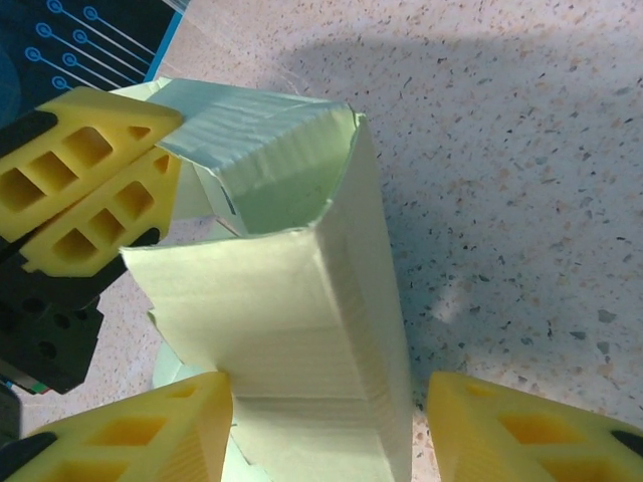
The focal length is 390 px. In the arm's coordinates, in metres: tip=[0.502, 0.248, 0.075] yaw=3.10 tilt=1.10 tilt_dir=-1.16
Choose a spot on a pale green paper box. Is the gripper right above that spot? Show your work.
Pale green paper box: at (291, 301)
Spot straight below the gripper: (328, 391)
Error right in the image ≈ 0.016 m (measured in the arm's xy plane; from this camera angle, the point appears left of the landing spot)
Error up in the image ≈ 0.012 m
Image right, in the arm's axes = (cos(yaw), sin(yaw)) = (cos(3.10), sin(3.10)) = (-0.999, 0.042)
Image up, in the arm's axes = (-sin(yaw), cos(yaw)) = (-0.042, -0.999)
Move = error right × image right + error up × image up = 0.016 × (-0.999, 0.042) + 0.012 × (-0.042, -0.999) = (-0.016, -0.011) m
New position = tip + move = (0.502, 0.248) + (-0.016, -0.011) = (0.486, 0.237) m
Length of the move = √((-0.016)² + (-0.011)²) = 0.019 m
Lined up (within 0.02 m)? 0.019 < 0.02, so yes
